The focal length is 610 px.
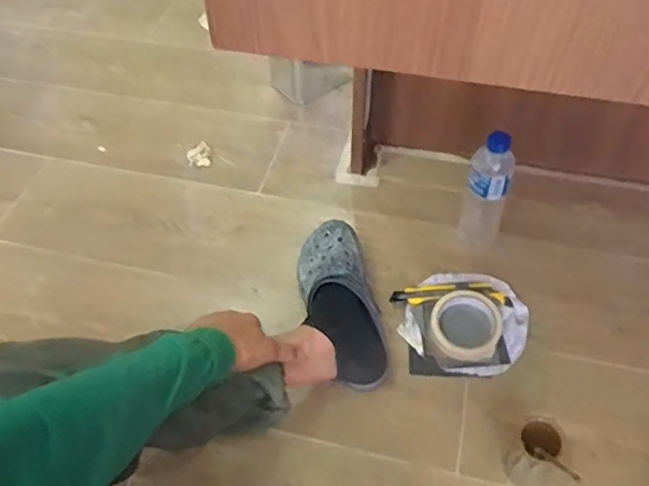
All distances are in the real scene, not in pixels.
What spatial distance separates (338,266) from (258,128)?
1.439ft

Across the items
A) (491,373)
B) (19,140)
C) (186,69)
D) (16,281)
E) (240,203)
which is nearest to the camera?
(491,373)

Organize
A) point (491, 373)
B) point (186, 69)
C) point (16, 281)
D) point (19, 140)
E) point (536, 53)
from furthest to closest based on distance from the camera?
point (186, 69), point (19, 140), point (16, 281), point (491, 373), point (536, 53)

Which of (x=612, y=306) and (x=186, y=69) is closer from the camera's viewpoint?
(x=612, y=306)

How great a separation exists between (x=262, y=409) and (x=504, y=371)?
0.339m

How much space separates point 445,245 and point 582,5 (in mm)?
703

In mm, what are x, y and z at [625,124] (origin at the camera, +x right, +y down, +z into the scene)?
(495, -195, 999)

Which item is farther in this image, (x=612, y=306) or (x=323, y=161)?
(x=323, y=161)

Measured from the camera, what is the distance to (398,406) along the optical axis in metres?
0.811

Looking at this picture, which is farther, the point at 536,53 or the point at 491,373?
the point at 491,373

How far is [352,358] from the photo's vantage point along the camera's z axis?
797mm

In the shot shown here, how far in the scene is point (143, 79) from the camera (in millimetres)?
1262

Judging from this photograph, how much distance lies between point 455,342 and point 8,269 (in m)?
0.689

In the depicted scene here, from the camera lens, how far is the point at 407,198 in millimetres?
1034

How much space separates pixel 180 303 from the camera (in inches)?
36.44

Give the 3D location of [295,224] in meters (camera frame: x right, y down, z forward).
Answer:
(-0.048, -0.031, 1.008)

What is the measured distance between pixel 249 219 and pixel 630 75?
779mm

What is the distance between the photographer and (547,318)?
91.0cm

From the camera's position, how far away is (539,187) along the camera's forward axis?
103.4cm

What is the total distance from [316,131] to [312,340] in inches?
20.43

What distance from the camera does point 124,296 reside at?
923 millimetres

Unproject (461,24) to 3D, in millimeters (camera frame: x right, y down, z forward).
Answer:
(65, -105, 291)

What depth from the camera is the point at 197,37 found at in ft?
4.593
